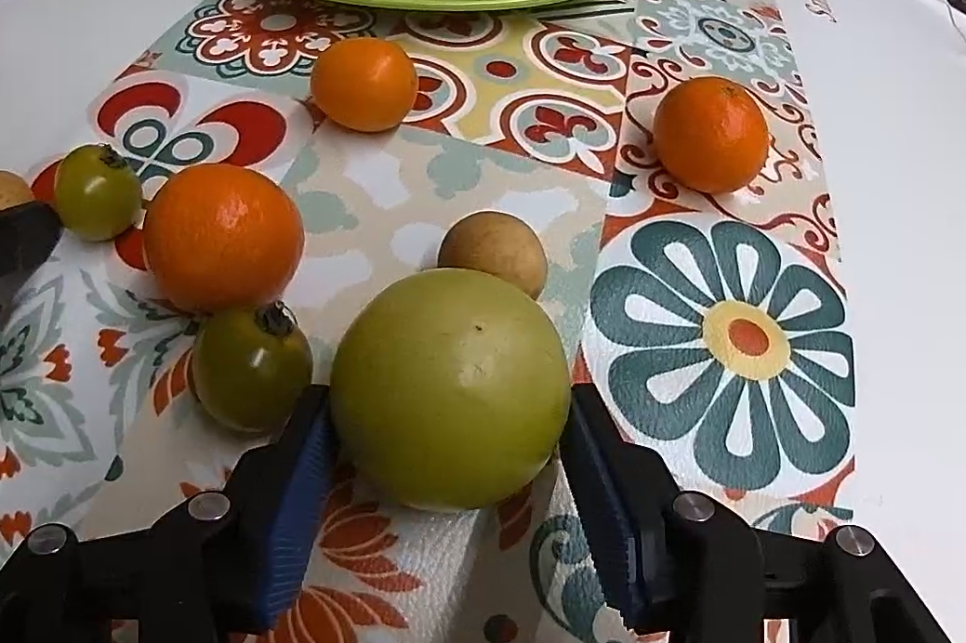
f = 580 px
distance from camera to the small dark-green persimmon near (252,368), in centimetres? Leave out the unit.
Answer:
11.1
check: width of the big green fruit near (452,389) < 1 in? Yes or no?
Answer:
No
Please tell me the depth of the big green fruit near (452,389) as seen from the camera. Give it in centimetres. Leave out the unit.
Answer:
9.2
